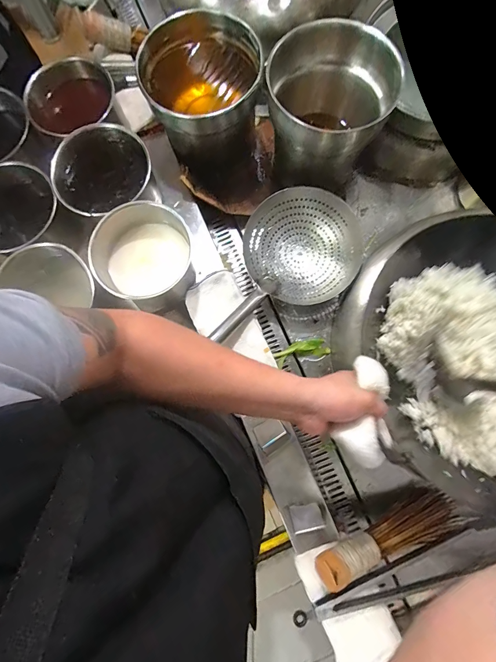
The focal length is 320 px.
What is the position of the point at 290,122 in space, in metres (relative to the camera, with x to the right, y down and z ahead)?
(0.078, -0.387, 0.602)

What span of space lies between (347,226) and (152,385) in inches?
20.88

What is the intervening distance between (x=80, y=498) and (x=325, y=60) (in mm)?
748

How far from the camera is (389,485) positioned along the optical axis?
0.674 metres

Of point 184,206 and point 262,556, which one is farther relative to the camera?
point 262,556

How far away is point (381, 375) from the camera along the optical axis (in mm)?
418

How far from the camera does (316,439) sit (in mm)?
674

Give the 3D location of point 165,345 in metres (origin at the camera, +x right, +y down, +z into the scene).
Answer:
(-0.084, 0.014, 0.330)

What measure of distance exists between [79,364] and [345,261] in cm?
57.0

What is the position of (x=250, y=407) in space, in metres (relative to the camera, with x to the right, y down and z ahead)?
(0.003, 0.087, 0.366)

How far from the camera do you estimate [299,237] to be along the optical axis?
709 mm

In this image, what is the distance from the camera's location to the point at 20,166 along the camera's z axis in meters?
0.603

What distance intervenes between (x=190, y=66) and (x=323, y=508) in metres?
0.888

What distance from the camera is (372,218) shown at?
0.744 metres

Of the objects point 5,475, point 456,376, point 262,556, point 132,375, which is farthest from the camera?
point 262,556

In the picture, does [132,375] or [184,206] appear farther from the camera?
[184,206]

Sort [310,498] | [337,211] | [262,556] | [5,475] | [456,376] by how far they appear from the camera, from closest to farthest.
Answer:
[5,475]
[456,376]
[310,498]
[337,211]
[262,556]

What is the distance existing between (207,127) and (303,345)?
458 millimetres

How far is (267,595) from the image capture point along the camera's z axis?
3.423 ft

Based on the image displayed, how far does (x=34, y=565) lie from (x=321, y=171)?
28.51 inches

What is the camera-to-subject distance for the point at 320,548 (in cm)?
56.8

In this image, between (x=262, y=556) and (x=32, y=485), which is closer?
(x=32, y=485)

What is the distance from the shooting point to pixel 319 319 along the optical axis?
0.721m
